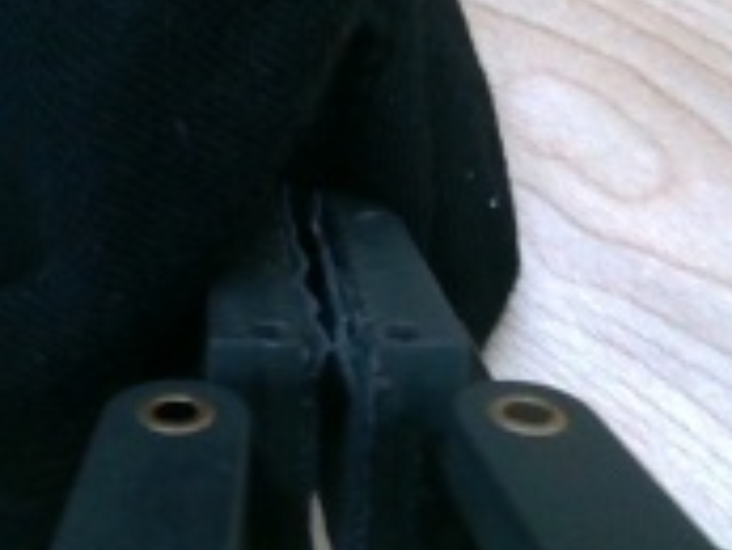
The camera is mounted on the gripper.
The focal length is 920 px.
Which sits further from the lens, the point at (712, 327) or the point at (255, 48)?
(1) the point at (712, 327) (2) the point at (255, 48)
Answer: 1
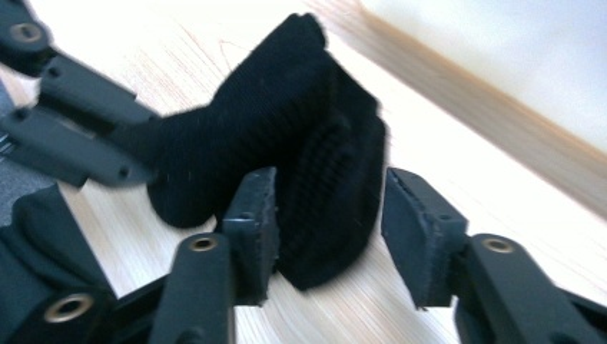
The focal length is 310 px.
Which sits further from the lens, the point at (159, 288) or the point at (29, 82)?
(1) the point at (159, 288) (2) the point at (29, 82)
Answer: 2
